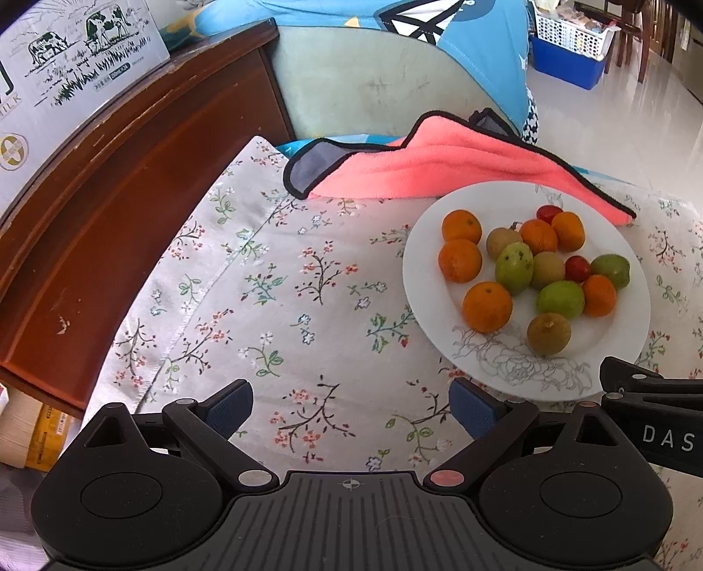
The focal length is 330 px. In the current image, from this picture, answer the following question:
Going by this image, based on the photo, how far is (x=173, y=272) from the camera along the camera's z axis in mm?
276

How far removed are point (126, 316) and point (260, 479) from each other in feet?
0.877

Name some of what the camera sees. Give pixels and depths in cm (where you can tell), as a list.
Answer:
- milk carton box (66,66)
- wooden cabinet (110,211): 22.0 cm
- white plate (421,281): 23.4 cm
- pink towel (421,169): 29.0 cm

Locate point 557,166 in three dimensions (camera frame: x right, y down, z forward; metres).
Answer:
(0.205, -0.137, 0.260)

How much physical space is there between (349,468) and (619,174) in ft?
3.679

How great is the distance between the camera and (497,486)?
5.4cm

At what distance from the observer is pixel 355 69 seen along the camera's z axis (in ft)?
1.064

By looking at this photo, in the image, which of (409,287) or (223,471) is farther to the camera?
(409,287)

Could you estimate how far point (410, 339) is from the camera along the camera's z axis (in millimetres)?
220

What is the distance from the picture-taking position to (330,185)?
30.4cm

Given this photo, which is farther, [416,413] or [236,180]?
[236,180]

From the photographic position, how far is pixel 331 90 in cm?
36.2

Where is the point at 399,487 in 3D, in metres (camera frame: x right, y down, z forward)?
(0.009, 0.037, 0.057)

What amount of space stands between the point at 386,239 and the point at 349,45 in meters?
0.249

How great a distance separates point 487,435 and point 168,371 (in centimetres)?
26.2

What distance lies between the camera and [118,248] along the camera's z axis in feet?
0.782

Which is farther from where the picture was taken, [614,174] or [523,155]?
[614,174]

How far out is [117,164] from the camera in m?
0.211
